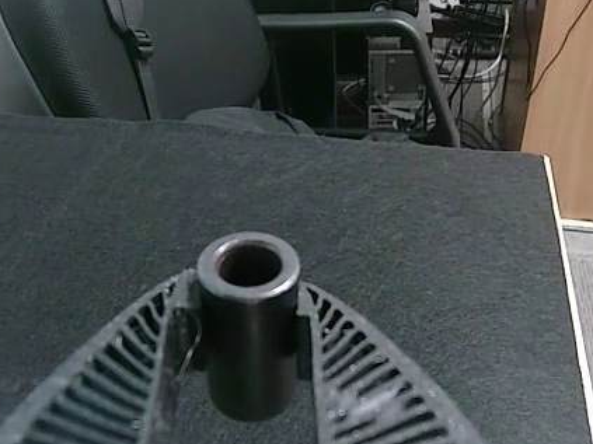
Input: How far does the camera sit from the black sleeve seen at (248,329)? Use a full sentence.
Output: Relative to the camera, the black sleeve seen at (248,329) sits at a depth of 120 millimeters.
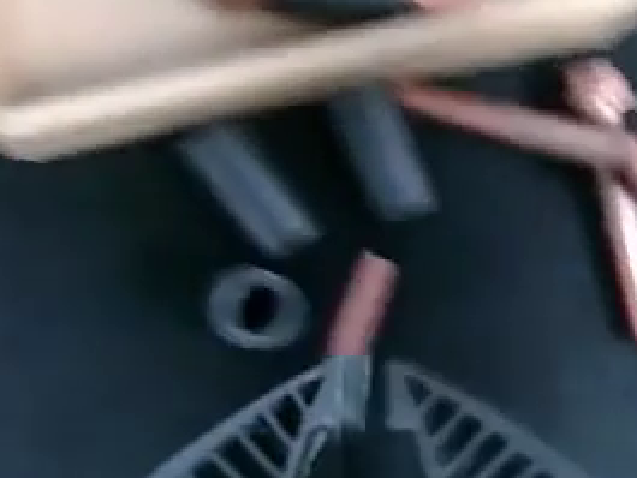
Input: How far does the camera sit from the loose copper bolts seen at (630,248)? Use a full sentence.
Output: Relative to the camera, the loose copper bolts seen at (630,248) sits at a depth of 277 millimeters.
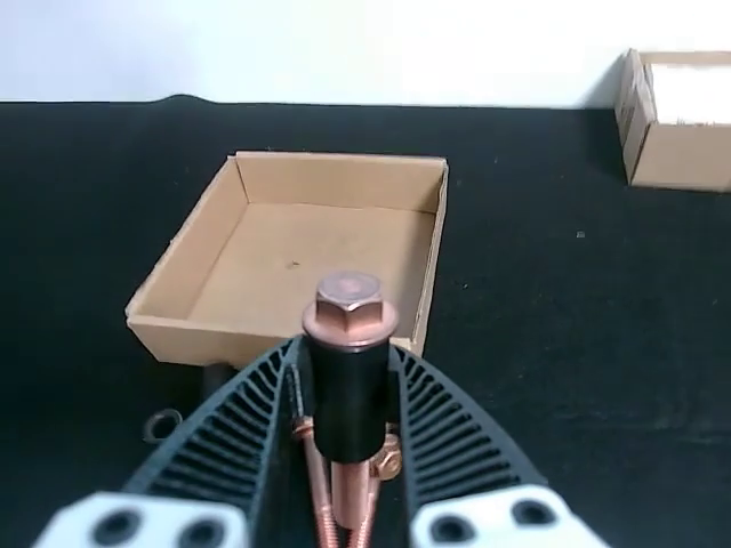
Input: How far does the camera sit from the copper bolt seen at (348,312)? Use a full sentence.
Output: Relative to the camera, the copper bolt seen at (348,312) sits at a depth of 112 millimeters.
